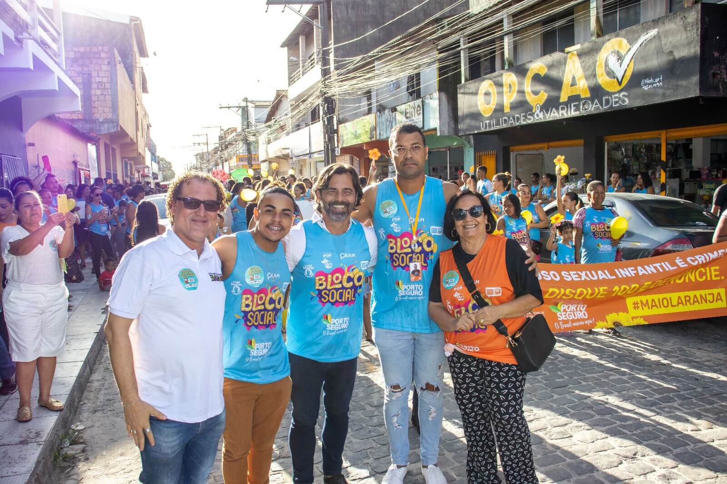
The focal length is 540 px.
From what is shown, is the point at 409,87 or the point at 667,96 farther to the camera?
the point at 409,87

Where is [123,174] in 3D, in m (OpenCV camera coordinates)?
(-15.39, -4.32, 34.78)

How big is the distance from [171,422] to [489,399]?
67.2 inches

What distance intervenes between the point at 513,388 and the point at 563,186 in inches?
462

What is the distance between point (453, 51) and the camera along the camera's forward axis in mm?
16078

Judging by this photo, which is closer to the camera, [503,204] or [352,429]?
[352,429]

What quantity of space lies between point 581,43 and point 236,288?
12.3 m

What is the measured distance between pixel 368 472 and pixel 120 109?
2042cm

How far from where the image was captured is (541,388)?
5.02 meters

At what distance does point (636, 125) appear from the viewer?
1315cm

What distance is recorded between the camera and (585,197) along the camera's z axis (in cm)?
908

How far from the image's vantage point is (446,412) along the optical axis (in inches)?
182

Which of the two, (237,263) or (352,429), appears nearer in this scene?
(237,263)

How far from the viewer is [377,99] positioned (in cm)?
2672

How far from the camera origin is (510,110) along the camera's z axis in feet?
49.8

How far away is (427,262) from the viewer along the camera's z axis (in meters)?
3.46

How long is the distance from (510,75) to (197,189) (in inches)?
558

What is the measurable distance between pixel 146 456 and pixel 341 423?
131cm

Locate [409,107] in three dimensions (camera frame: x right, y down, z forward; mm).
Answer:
(1727, -5029, 20328)

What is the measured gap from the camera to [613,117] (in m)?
13.7

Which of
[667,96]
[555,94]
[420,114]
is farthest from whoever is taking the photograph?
[420,114]

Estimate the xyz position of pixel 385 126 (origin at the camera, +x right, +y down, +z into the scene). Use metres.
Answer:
(0.92, -4.75, 22.30)

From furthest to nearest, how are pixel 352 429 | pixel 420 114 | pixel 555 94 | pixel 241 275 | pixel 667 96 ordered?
pixel 420 114 → pixel 555 94 → pixel 667 96 → pixel 352 429 → pixel 241 275
